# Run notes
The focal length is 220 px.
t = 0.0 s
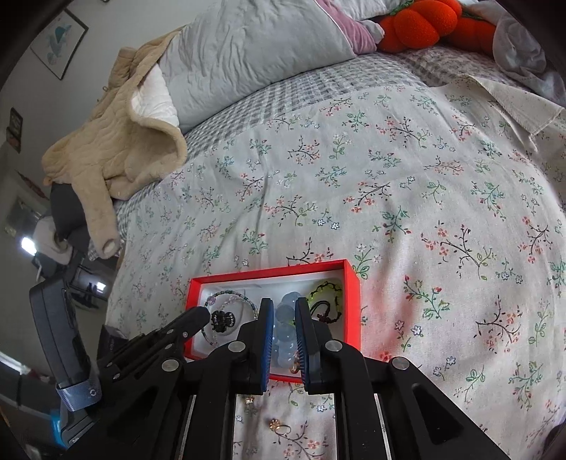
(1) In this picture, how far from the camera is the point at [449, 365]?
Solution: 5.0 inches
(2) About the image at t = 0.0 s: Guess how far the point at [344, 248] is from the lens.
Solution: 8.8 inches
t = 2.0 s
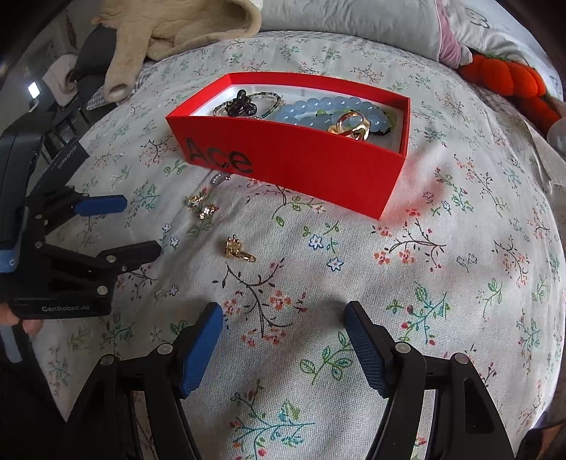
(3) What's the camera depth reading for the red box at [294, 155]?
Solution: 4.9 inches
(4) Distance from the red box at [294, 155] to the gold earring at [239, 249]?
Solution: 2.7 inches
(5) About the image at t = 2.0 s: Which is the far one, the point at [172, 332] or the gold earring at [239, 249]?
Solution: the gold earring at [239, 249]
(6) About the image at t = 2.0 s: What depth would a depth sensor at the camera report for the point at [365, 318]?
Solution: 3.7 inches
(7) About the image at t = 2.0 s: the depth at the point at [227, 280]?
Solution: 5.0 inches
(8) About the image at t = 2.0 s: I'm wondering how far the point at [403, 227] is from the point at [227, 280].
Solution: 4.7 inches
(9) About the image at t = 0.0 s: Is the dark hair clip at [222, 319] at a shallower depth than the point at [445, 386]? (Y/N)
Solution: N
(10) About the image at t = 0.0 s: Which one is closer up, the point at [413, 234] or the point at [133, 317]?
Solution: the point at [413, 234]
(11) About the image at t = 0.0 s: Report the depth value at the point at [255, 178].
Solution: 14.4 inches
